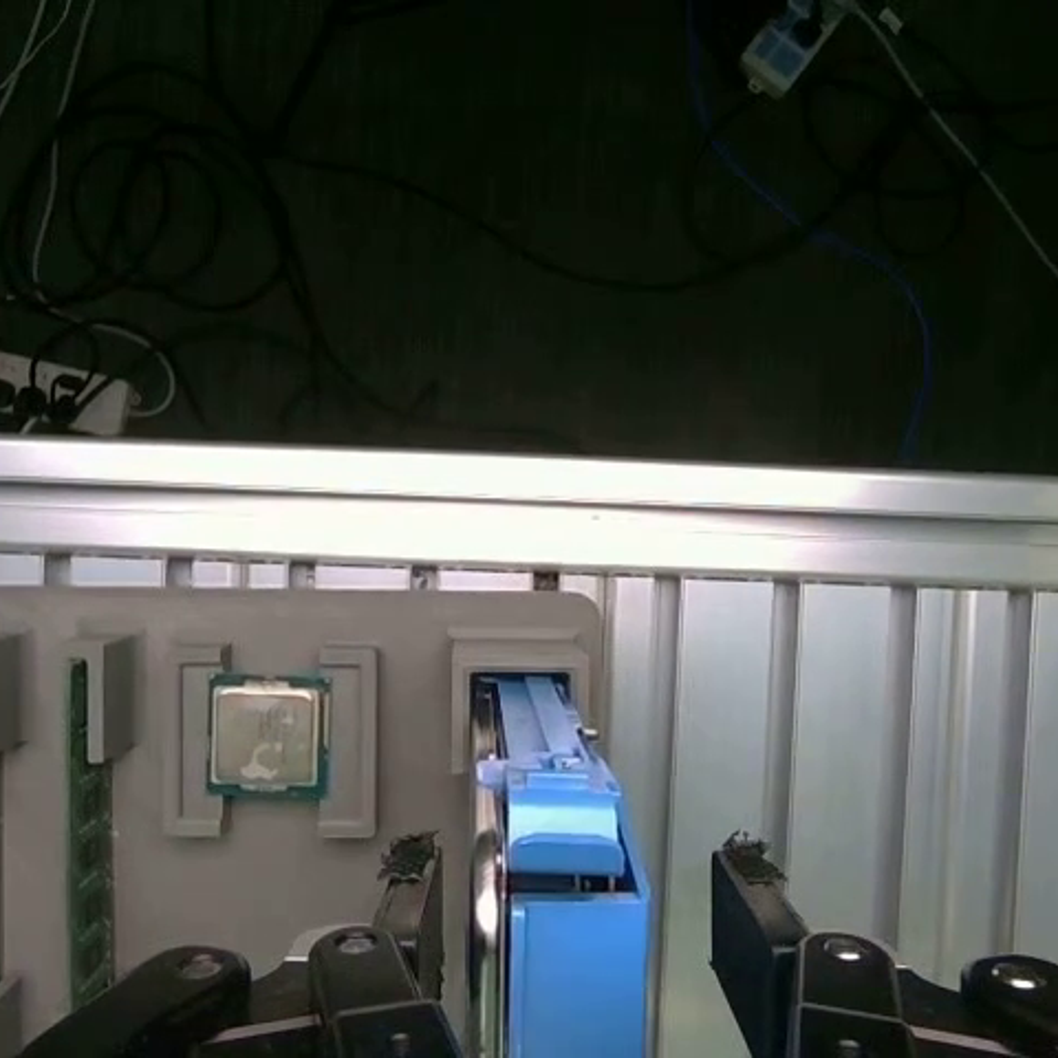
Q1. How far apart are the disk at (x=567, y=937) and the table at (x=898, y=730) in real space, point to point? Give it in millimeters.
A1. I'd say 202 mm.

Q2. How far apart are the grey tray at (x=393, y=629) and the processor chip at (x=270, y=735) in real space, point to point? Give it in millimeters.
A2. I'd say 49 mm.

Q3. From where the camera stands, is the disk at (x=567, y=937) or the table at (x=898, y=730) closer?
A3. The disk, by the look of it.

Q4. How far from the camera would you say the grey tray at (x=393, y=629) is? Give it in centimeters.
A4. 27.4 cm, roughly.

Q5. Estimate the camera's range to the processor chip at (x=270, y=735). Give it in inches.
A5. Estimated at 10.3 in.

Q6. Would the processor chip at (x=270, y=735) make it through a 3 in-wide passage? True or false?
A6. true

